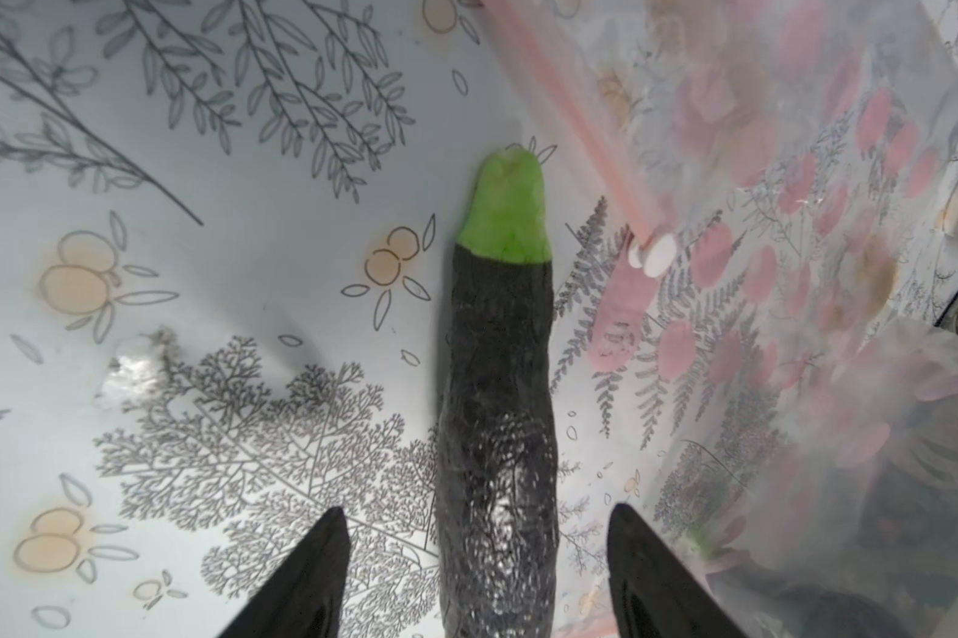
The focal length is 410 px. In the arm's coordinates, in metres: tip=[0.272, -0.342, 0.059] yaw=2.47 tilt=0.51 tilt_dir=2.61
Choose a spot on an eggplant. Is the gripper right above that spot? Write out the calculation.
Eggplant: at (499, 402)
Going straight down, the gripper lands at: (411, 418)
Gap right in the image ≈ 0.015 m
Gap up in the image ≈ 0.017 m
Image right, in the arm's axes = (cos(yaw), sin(yaw)) = (cos(2.47), sin(2.47)) = (-0.783, 0.622)
Image up, in the arm's axes = (-sin(yaw), cos(yaw)) = (-0.622, -0.783)
Move = gap right * image right + gap up * image up = 0.015 * (-0.783, 0.622) + 0.017 * (-0.622, -0.783) = (-0.022, -0.004) m
Goal = tip + move = (0.272, -0.342) + (-0.022, -0.004) = (0.250, -0.346) m
Distance to move = sqrt((-0.022)^2 + (-0.004)^2) = 0.022 m
Lined up (within 0.02 m)? 0.022 >= 0.02, so no
